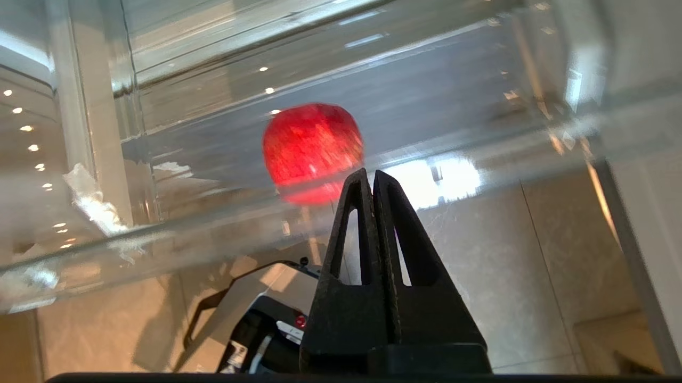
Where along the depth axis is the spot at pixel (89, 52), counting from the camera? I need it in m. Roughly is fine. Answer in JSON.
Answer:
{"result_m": 0.35}
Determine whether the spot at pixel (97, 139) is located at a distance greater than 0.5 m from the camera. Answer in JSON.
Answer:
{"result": false}
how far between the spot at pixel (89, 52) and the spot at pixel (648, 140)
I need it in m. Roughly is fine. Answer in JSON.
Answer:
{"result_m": 0.51}
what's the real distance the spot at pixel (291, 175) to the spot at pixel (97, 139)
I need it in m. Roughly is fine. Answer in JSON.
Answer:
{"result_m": 0.21}
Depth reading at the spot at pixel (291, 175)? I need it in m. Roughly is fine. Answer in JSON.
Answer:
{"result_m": 0.25}
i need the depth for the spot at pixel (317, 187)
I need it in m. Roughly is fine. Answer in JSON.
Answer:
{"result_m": 0.25}
